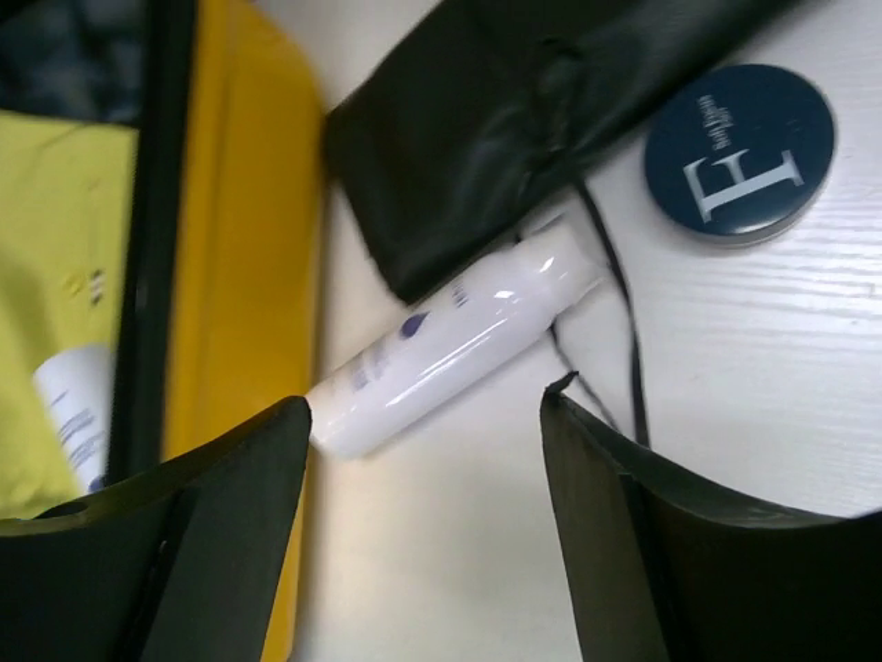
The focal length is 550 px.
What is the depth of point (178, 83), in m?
0.217
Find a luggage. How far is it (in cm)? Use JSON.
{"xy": [241, 207], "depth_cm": 24.9}
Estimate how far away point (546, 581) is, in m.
0.247
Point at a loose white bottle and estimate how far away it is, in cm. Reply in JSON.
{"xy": [455, 338], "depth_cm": 23.2}
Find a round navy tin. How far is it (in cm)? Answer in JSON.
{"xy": [740, 148], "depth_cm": 19.3}
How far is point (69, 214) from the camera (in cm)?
33.2
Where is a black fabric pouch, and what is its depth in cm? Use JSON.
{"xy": [524, 124], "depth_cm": 22.9}
